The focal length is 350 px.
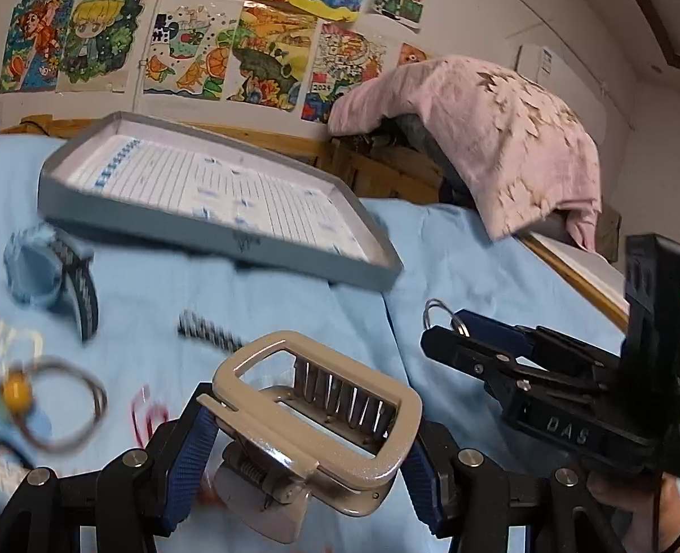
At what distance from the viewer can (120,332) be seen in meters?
0.187

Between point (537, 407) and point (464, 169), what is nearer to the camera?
point (537, 407)

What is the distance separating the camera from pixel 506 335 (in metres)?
0.203

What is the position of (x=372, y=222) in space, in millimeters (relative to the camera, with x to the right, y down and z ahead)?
(41, -67, 430)

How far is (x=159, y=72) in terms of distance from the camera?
848 millimetres

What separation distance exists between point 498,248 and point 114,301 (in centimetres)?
48.2

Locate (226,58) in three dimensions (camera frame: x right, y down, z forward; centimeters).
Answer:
(-33.7, -70.6, 91.3)

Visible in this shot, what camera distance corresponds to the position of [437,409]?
21.2 cm

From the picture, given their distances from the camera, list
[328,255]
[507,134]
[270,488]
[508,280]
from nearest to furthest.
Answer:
[270,488]
[328,255]
[508,280]
[507,134]

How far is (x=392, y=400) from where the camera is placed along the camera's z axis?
0.317 ft

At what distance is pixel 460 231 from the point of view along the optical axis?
52.1 cm

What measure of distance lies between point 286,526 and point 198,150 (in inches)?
17.91

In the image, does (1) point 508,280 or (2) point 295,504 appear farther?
(1) point 508,280

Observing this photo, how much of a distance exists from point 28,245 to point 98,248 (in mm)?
83

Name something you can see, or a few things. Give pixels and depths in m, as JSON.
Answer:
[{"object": "grey shallow tray", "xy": [217, 242], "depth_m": 0.260}, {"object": "black-and-white hair clip", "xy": [210, 330], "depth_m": 0.223}, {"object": "blue watch", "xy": [48, 276], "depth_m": 0.158}, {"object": "yellow bead", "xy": [17, 393], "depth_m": 0.107}, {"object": "pink blanket", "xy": [488, 134], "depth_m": 0.549}]

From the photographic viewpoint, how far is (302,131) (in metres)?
1.138

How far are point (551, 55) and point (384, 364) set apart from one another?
66.60 inches

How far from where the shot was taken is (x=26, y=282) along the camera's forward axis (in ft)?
0.517
